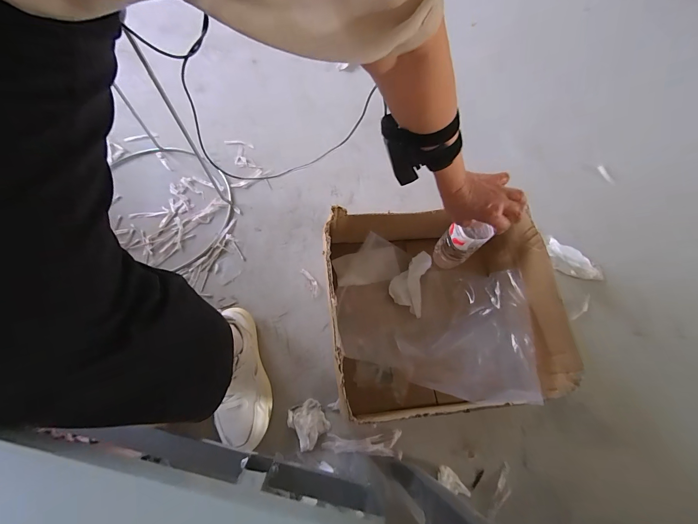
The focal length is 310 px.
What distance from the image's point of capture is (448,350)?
60.3cm

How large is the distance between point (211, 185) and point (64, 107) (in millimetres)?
571

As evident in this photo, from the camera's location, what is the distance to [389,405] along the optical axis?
56.7 centimetres

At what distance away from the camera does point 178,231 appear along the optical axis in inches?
27.76

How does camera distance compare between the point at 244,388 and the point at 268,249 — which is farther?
the point at 268,249

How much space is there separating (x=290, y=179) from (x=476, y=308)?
52.7 cm

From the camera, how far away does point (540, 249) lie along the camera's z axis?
1.875ft

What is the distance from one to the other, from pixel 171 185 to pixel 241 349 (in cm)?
46.3

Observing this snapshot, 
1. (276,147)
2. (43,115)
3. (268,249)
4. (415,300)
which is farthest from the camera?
(276,147)

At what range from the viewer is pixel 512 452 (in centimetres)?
57.4

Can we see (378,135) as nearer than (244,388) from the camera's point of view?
No

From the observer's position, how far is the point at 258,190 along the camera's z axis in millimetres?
768

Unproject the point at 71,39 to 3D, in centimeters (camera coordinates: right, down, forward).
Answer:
(-19.5, -15.6, 21.7)

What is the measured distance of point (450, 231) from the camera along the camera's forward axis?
1.993 ft

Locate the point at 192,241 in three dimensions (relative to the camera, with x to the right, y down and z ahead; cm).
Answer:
(-35.4, -4.6, 70.0)

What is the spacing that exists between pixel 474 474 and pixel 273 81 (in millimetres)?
1072

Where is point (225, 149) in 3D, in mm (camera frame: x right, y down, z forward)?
(-317, -289, 798)

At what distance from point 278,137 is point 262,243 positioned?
1.045 ft

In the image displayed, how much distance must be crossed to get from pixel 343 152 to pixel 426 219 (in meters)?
0.33

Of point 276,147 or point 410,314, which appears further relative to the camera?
point 276,147

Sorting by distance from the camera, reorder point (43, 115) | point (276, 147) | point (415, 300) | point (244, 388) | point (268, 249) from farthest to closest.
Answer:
point (276, 147)
point (268, 249)
point (415, 300)
point (244, 388)
point (43, 115)

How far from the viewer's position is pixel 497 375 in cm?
55.0

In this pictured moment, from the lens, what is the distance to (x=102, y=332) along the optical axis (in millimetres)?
201
